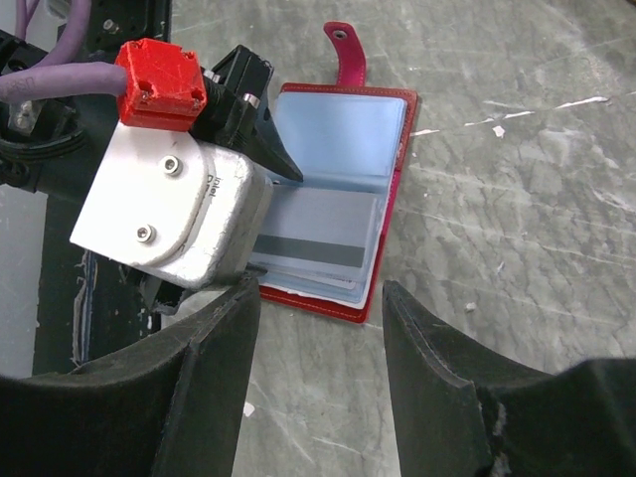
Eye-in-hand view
Prompt: lateral offset of the red cover @ x=340, y=32 from the gripper fingers?
Response: Right: 0.3 in

Prompt: How far forward is the red cover @ x=340, y=32, measured from the fingertips along where the gripper points?
Response: 7.9 in

